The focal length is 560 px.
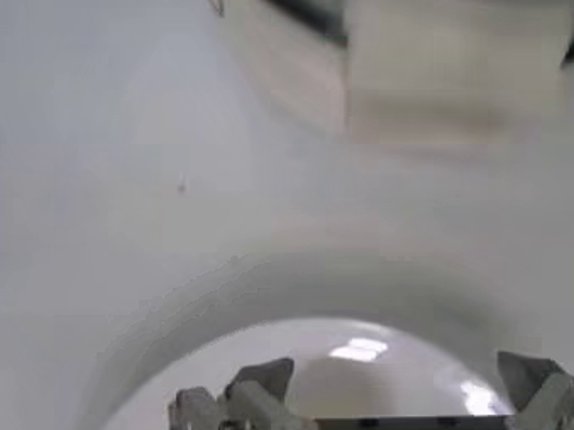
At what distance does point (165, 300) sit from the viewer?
38.8cm

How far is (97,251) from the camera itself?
39.5cm

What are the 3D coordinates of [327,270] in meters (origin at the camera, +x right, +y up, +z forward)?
(0.029, -0.039, 0.391)

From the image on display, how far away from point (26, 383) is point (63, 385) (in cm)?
2.2

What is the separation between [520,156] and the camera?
1.335ft

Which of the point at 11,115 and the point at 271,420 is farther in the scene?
the point at 11,115

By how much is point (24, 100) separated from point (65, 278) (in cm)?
12.5

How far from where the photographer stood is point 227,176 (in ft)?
1.330

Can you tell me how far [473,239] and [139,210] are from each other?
23.5 centimetres

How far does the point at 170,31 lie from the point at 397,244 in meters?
0.223

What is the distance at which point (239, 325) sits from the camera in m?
0.384

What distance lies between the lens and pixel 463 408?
354 millimetres

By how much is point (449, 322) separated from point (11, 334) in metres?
0.289

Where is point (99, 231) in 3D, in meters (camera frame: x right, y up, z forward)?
(-0.123, -0.011, 0.398)

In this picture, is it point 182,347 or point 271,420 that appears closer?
point 271,420

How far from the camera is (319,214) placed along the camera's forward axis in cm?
40.0

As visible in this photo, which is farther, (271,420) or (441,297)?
(441,297)

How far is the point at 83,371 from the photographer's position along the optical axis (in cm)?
38.0

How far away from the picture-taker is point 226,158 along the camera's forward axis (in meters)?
0.408

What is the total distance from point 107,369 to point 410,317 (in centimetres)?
20.4

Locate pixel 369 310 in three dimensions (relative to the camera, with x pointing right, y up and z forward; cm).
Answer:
(5.8, -6.7, 38.5)
